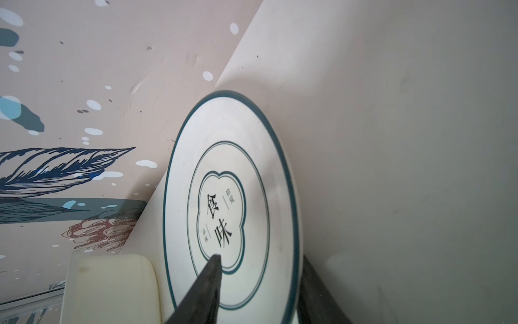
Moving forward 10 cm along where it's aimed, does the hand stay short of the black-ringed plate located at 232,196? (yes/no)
No
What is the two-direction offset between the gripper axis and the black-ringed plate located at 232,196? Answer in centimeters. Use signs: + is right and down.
(-2.0, -0.1)
